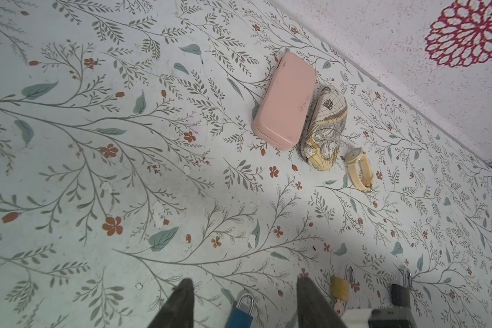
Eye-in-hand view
How far ahead along the tool axis is the gold padlock at (339, 287) from the TCP? Give it in mm. No need to be exact. -> 132 mm
Current distance from fingertips to the black padlock at (398, 294)? Give it in mm. No need to be exact. -> 363 mm
Say whether the gold padlock at (339, 287) is left of the gripper. Return a boolean. -> false
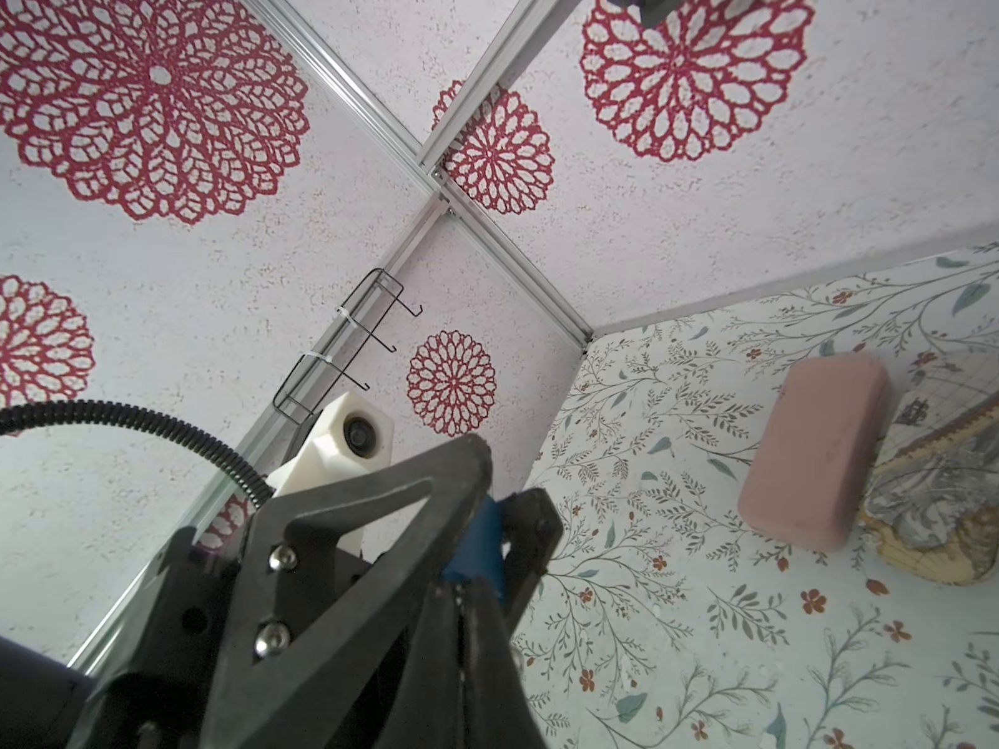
How far ahead along the tool axis is the pink case at (813, 447) from the TCP? Give it in mm. No need to be exact. -> 213 mm
Current distance from fingertips to the map-print pouch at (957, 479)? Give it in mm. No need to be exact. -> 358 mm
Say whether the pink case at (813, 447) is left of the gripper. Return a boolean. -> false
